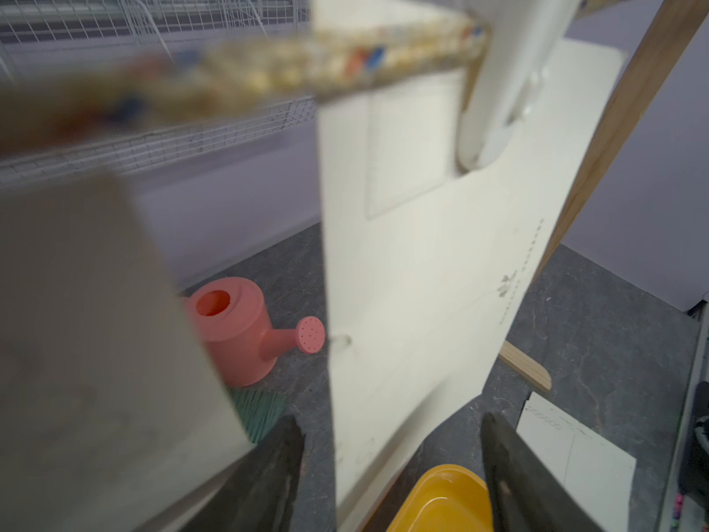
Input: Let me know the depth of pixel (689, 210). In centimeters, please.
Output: 50.2 centimeters
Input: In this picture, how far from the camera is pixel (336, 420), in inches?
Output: 2.9 inches
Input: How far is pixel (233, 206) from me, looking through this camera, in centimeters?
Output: 59.1 centimeters
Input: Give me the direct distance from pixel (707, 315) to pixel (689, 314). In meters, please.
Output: 0.051 meters
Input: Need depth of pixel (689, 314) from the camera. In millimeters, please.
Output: 572 millimeters
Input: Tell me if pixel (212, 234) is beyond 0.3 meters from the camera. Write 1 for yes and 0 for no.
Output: 1
